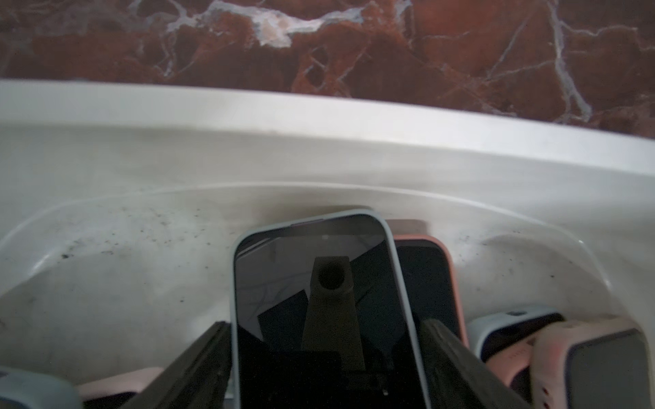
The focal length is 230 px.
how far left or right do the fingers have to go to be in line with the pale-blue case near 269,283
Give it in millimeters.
Roughly 24 mm to the left.

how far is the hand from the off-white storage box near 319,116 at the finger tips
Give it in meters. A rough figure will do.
About 0.08 m.

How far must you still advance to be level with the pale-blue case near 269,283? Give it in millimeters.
Looks like 9 mm.

